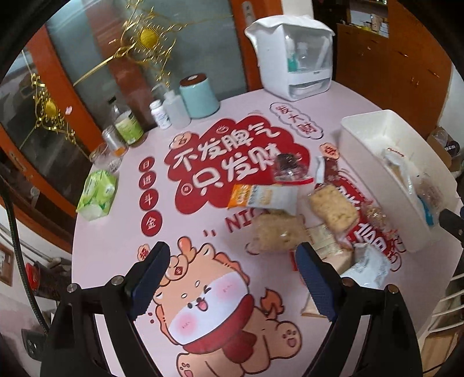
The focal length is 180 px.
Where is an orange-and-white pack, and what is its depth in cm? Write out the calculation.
Pixel: (262, 197)
Opposite edges: (231, 193), (297, 200)
Size in pixels = √((297 - 231)² + (200 - 193)²) = 66 px
True size ≈ 11.9 cm
Depth = focal length · true size / size in pixels = 180 · 11.9 / 66 = 32.5 cm
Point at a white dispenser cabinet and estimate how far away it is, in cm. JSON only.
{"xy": [293, 54], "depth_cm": 40.7}
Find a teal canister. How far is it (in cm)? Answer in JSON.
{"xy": [198, 97], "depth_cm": 48.5}
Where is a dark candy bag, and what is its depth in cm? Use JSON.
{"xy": [288, 170], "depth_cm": 35.0}
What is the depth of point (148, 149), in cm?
51.5
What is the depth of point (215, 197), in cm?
35.9
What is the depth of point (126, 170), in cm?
48.2
